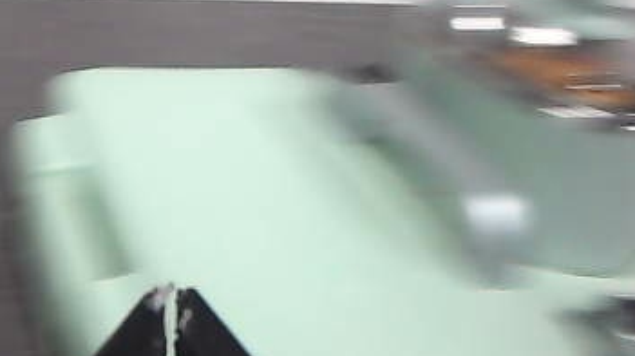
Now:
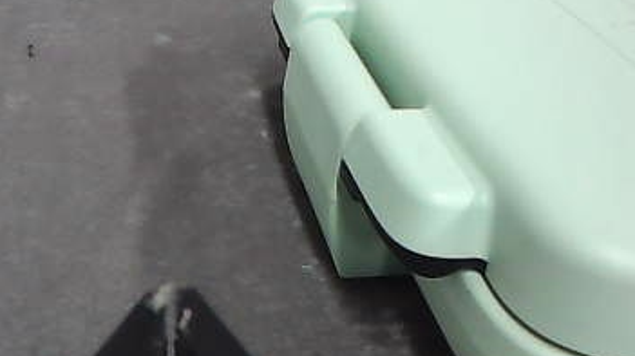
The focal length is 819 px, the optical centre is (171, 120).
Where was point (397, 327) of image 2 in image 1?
out of view
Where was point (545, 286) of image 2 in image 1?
out of view
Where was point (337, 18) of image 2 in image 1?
[71, 170]
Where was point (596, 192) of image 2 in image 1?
out of view
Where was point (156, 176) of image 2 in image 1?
out of view
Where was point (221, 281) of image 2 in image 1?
out of view
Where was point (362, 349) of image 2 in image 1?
out of view
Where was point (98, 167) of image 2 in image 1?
out of view
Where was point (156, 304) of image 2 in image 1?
on the gripper
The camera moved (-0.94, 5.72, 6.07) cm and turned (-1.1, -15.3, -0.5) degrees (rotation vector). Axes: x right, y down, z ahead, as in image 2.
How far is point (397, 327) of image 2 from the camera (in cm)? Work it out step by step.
In image 1: out of view, so can't triangulate
Depth: about 28.7 cm
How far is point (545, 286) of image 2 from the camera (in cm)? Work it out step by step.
In image 1: out of view, so can't triangulate
Depth: about 20.6 cm
